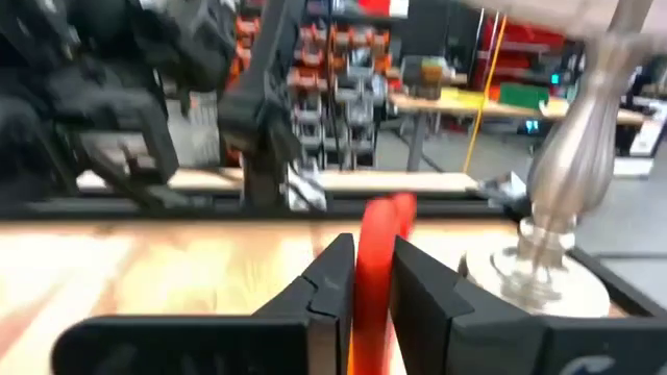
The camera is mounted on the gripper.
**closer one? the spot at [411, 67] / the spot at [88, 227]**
The spot at [88, 227] is nearer the lens.

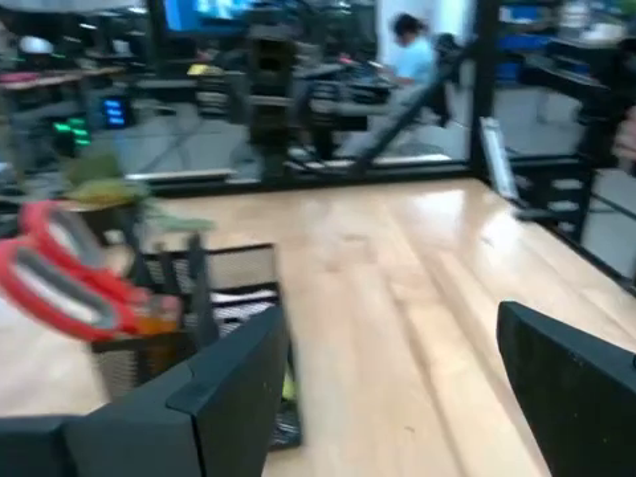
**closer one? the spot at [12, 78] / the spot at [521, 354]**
The spot at [521, 354] is nearer the lens.

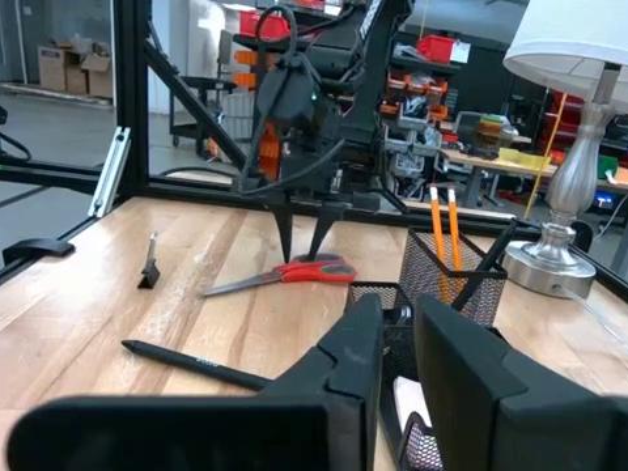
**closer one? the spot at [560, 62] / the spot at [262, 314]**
The spot at [262, 314] is nearer the lens.

